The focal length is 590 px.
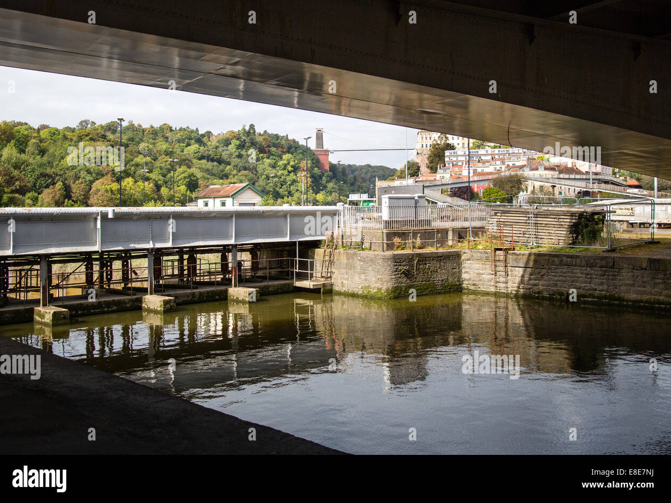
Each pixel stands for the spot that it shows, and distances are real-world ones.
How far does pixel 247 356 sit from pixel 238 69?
1208cm

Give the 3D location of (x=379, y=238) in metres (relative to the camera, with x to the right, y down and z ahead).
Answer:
(2.56, -0.74, 33.82)

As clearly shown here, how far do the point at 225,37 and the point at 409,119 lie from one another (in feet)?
19.5

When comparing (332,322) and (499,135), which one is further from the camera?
(332,322)

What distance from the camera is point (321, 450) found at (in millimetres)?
5370

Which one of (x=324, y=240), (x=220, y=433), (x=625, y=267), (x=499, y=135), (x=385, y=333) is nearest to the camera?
(x=220, y=433)

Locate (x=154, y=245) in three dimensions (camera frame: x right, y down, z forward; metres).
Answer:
(-9.37, -0.33, 30.32)

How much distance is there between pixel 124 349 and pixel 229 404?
8230 mm

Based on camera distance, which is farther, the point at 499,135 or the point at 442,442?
the point at 499,135

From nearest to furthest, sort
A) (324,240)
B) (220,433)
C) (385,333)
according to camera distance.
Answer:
(220,433) → (385,333) → (324,240)

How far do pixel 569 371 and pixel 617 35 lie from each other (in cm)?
964

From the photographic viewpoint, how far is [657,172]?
749 inches

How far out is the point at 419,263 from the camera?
108 ft

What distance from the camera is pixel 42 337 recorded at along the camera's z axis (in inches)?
904

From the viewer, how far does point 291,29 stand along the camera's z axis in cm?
947

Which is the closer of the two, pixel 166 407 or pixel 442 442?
pixel 166 407

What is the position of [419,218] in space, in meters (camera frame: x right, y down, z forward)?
(5.22, -2.06, 36.43)

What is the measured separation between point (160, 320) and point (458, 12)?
20356mm

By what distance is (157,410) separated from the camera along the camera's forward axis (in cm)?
645

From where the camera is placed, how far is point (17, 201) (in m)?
54.7

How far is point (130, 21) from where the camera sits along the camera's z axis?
827 centimetres

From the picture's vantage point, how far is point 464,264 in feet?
114

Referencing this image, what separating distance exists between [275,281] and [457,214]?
12728mm
